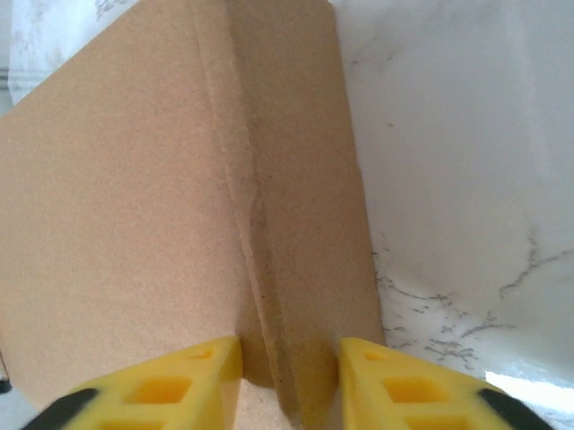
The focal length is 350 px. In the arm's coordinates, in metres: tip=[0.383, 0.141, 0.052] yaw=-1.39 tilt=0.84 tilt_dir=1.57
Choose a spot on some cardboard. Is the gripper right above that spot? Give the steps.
Cardboard: pixel (182, 210)
Where the gripper would land: (289, 354)
Error right in the picture ≈ -0.027 m
Error up in the picture ≈ 0.036 m
Picture right, in the arm's axes = (cos(yaw), sin(yaw)) = (cos(-1.39), sin(-1.39)) = (0.180, -0.984)
Picture up, in the arm's axes = (-sin(yaw), cos(yaw)) = (0.984, 0.180)
Move = error right × picture right + error up × picture up = -0.027 × (0.180, -0.984) + 0.036 × (0.984, 0.180) = (0.031, 0.033) m
New position = tip + move = (0.383, 0.141) + (0.031, 0.033) = (0.414, 0.174) m
Length of the move = √(0.031² + 0.033²) = 0.045 m
Lined up (within 0.02 m)? 0.045 ≥ 0.02, so no
